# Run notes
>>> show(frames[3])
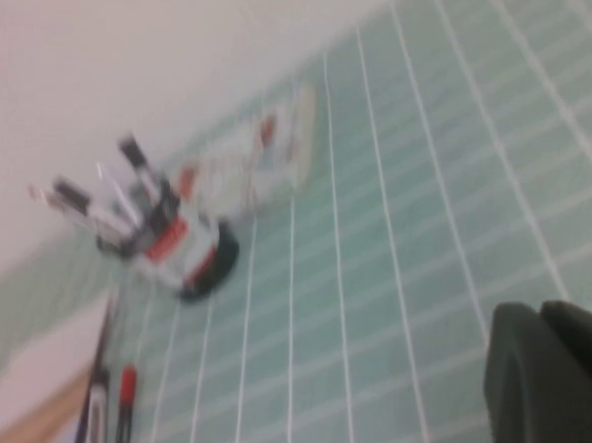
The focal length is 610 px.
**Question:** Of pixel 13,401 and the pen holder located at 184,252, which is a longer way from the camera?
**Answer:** Pixel 13,401.

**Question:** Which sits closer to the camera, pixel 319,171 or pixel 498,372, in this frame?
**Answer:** Pixel 498,372.

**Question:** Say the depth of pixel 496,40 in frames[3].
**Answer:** 0.552m.

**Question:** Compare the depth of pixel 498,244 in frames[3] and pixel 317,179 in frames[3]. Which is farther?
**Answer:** Pixel 317,179 in frames[3].

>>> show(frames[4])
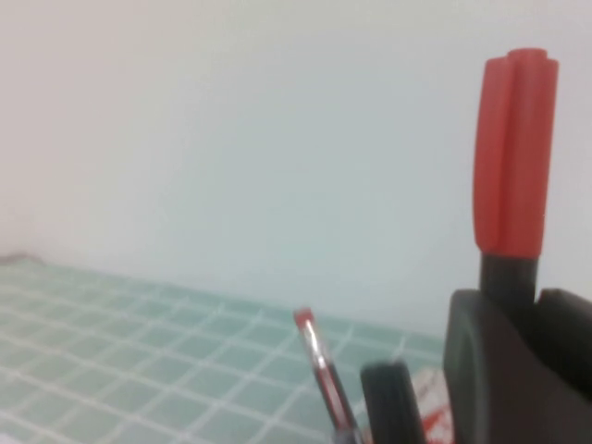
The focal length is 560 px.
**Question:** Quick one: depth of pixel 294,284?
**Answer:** 0.635m.

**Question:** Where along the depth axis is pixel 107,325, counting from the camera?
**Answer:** 0.646m.

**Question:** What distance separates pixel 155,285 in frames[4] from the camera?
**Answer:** 0.756m.

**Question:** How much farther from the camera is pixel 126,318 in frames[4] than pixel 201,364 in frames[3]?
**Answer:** 0.129m.

